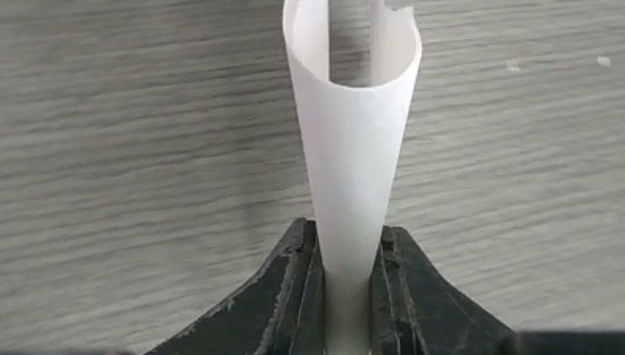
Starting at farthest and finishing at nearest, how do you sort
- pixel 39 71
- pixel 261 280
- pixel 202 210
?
pixel 202 210 > pixel 39 71 > pixel 261 280

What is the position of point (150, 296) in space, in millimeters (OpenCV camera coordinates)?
(-45, 33, 194)

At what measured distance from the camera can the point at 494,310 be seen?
9.01 inches

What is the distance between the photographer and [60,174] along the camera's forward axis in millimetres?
178

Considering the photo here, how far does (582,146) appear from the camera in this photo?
0.22 meters

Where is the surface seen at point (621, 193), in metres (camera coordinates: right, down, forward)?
(0.109, 0.005, 0.230)

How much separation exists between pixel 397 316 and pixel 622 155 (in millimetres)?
167

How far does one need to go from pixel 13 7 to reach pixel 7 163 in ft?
0.13

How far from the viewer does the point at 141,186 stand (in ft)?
0.61

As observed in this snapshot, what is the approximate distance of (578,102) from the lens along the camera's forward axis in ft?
0.70

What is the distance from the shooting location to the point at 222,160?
0.19 m

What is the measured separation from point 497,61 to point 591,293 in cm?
9.6

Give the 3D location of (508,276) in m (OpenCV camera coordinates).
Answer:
(0.067, 0.033, 0.226)

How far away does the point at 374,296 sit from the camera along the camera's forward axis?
11.4cm

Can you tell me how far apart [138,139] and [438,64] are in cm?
8.8

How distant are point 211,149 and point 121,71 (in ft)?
0.10

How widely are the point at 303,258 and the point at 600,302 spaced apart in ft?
0.55

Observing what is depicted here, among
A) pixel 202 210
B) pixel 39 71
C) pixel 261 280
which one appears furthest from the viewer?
pixel 202 210

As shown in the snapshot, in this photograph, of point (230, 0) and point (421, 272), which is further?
point (230, 0)

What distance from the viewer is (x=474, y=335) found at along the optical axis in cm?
8.2

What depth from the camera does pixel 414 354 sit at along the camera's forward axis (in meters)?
0.08

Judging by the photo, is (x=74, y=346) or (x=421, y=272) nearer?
(x=421, y=272)

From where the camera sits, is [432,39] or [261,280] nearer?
[261,280]
